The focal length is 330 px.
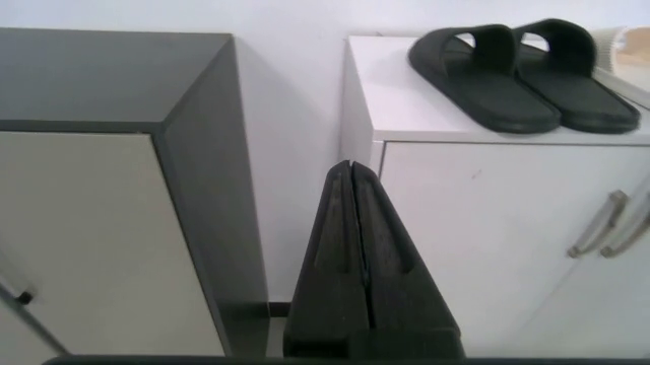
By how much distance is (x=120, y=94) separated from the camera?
0.299 metres

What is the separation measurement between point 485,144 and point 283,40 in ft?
1.090

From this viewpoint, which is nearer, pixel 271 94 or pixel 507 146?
pixel 507 146

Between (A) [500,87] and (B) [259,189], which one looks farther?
(B) [259,189]

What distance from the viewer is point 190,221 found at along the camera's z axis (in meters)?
0.325

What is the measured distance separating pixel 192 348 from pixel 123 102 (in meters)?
0.325

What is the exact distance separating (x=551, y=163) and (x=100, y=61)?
0.465 meters

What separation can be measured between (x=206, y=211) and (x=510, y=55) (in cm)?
35.3

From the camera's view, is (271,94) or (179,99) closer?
(179,99)

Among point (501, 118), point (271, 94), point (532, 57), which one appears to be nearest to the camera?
point (501, 118)

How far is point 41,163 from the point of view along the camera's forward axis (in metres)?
0.271

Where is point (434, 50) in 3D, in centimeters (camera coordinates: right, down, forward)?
(11.1, -13.8, 33.1)

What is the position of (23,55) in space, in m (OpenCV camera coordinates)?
(-0.338, -0.150, 0.374)

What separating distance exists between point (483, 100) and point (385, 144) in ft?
0.299

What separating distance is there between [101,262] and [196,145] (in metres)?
0.153

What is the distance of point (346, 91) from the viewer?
0.475 m

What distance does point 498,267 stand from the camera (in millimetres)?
355

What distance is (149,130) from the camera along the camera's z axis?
264mm

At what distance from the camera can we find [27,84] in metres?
0.310

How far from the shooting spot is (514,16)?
46.4cm

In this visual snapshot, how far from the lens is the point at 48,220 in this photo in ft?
1.000

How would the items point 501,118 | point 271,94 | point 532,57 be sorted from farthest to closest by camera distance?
point 271,94
point 532,57
point 501,118

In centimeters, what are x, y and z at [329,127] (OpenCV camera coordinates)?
(1.0, -10.0, 55.5)
